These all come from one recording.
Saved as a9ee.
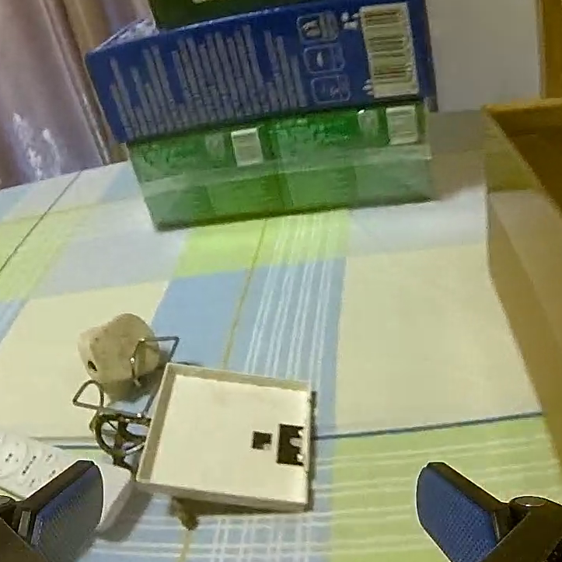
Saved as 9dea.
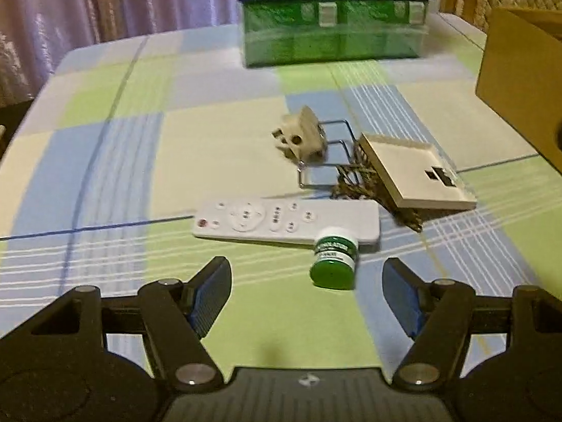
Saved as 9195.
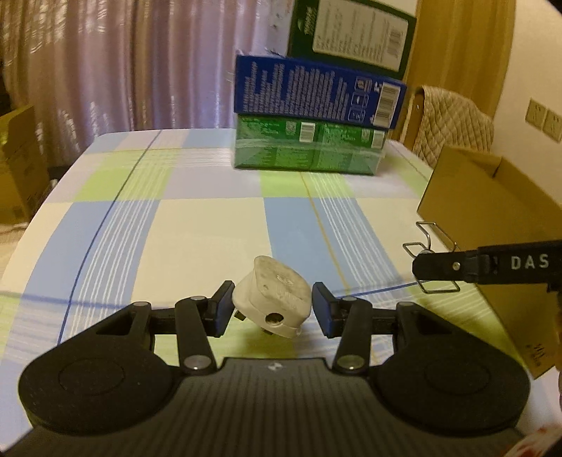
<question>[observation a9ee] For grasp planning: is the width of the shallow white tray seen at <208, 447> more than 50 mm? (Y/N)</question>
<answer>Y</answer>
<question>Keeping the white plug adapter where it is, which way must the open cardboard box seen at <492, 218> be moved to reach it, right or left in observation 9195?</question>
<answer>Left</answer>
